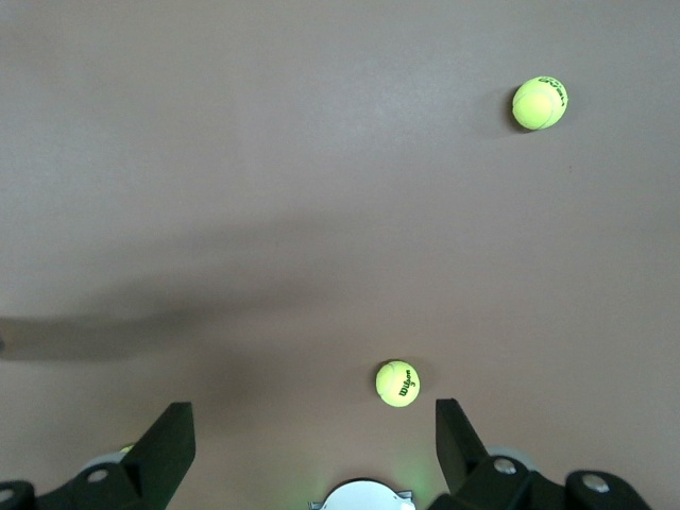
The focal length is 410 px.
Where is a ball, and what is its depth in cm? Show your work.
Location: (539, 101)
Opposite edges: (532, 80), (547, 126)
Apparent size = √((547 − 532)² + (126 − 80)²) = 48 px
Real size ≈ 6.3 cm
Depth = focal length × real size / apparent size = 410 × 6.3 / 48 = 53.8 cm
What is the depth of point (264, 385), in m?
0.686
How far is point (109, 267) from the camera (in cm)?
63.2
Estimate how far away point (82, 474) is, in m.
0.105
